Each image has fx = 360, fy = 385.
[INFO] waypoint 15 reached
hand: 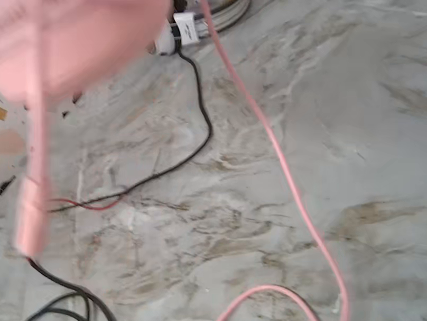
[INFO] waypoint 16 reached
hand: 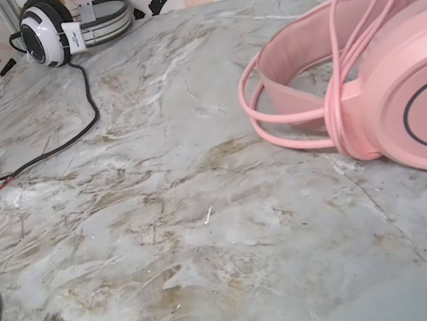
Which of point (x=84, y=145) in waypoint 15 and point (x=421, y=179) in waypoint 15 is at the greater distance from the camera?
Point (x=84, y=145) in waypoint 15.
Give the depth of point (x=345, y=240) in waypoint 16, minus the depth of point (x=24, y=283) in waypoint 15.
-7.7 inches.
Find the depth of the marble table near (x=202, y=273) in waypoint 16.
About 10.0 inches.
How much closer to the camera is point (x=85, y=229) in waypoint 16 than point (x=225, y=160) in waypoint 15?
4.2 inches.
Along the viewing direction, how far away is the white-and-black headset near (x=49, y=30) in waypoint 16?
About 23.4 inches.
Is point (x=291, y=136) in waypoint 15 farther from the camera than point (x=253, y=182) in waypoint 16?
Yes.
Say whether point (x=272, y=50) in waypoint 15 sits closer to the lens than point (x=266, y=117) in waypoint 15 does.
No.
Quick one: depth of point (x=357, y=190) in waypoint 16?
About 10.7 inches.
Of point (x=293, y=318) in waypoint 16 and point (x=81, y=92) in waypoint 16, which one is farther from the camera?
Point (x=81, y=92) in waypoint 16.
